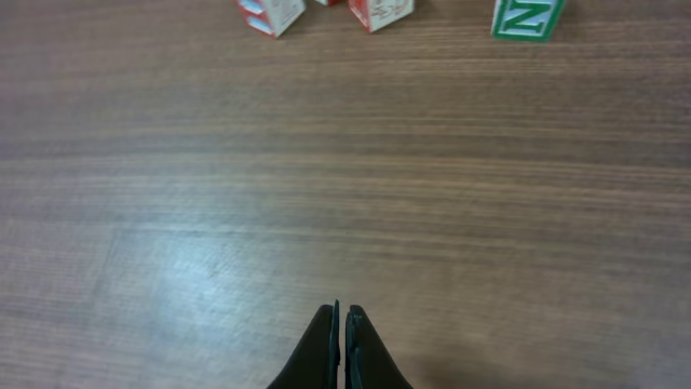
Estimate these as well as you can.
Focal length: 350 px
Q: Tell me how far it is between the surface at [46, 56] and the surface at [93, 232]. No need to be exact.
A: ~0.18 metres
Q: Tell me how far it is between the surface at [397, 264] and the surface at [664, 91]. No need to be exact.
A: ~0.16 metres
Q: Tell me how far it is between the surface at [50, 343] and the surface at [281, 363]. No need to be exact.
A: ~0.12 metres
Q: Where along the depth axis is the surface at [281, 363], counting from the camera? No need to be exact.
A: ~0.15 metres
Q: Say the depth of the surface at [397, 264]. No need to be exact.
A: ~0.16 metres
